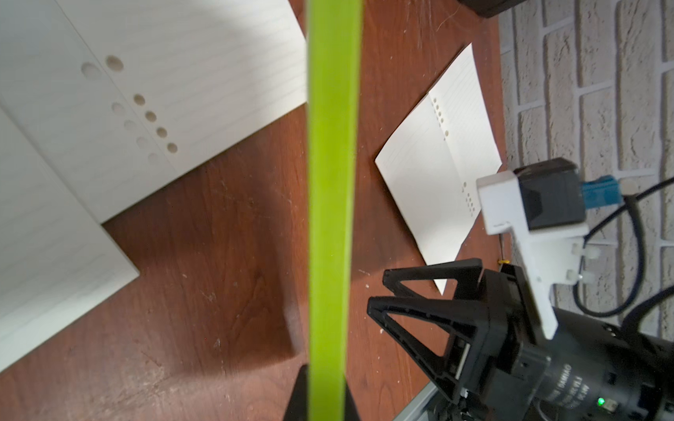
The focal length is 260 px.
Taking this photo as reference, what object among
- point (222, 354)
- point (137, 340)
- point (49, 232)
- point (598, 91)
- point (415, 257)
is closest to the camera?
point (49, 232)

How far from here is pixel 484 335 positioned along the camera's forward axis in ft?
0.52

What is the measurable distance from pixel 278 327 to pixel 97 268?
4.94 inches

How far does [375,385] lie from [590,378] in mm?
191

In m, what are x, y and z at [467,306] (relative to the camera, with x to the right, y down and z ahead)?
(0.082, 0.057, 0.169)

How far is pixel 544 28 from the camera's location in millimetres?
522

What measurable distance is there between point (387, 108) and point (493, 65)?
330mm

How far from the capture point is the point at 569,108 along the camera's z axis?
0.51 metres

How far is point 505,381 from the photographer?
0.505 ft

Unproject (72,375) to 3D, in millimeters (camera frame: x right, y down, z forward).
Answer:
(-141, 82, 129)

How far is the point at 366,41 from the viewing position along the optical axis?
0.936ft

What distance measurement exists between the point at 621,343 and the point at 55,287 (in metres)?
0.31

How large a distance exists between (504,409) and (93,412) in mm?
235

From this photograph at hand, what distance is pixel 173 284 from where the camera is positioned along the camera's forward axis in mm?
161

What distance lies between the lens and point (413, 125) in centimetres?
33.4

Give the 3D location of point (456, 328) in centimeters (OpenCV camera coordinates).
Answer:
(7.5, 7.0, 16.9)

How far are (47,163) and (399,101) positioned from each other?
30.9cm

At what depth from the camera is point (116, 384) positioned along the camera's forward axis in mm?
141

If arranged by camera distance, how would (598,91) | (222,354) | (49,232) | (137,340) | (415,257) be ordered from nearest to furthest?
1. (49,232)
2. (137,340)
3. (222,354)
4. (415,257)
5. (598,91)

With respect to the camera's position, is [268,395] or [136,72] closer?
[136,72]

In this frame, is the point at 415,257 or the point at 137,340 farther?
the point at 415,257

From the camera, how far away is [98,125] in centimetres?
13.9

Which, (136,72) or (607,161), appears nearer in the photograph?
(136,72)
